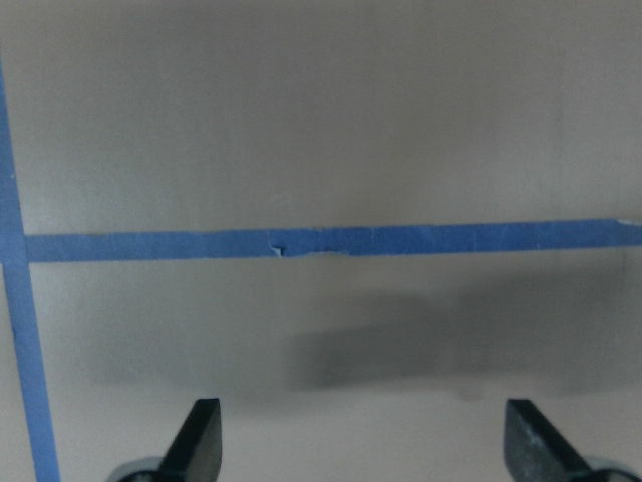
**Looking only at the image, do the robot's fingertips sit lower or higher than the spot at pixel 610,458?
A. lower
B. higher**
B

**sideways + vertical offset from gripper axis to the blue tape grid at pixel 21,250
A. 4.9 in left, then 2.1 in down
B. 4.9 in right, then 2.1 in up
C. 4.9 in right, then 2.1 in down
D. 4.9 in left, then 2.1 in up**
D

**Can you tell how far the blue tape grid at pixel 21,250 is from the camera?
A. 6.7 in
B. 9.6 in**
A

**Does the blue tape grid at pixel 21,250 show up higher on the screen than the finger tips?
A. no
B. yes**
B

